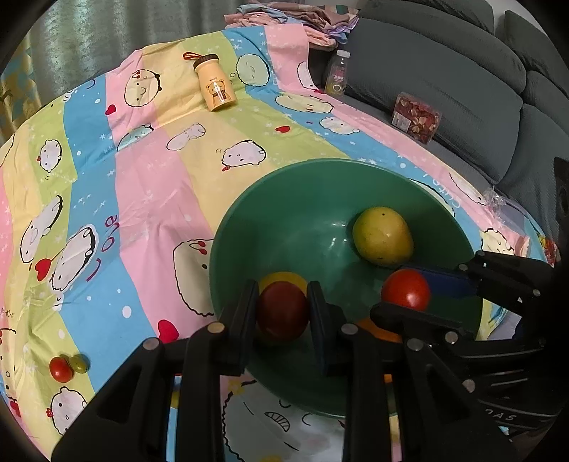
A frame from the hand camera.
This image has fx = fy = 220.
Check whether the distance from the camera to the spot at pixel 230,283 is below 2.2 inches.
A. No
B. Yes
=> A.
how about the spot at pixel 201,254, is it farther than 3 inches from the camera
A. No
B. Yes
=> B.
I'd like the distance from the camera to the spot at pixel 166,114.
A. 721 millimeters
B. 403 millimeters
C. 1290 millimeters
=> B.
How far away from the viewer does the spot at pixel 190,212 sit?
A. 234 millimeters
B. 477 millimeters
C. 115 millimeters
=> A.
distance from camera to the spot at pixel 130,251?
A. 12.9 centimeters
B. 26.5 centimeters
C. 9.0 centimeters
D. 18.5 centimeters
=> D.
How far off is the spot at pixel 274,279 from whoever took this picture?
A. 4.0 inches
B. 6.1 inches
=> B.
